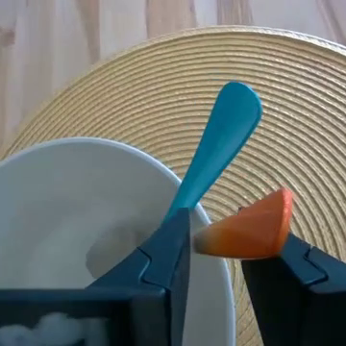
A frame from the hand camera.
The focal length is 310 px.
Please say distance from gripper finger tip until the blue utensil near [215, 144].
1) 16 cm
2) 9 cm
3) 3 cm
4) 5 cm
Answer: 3
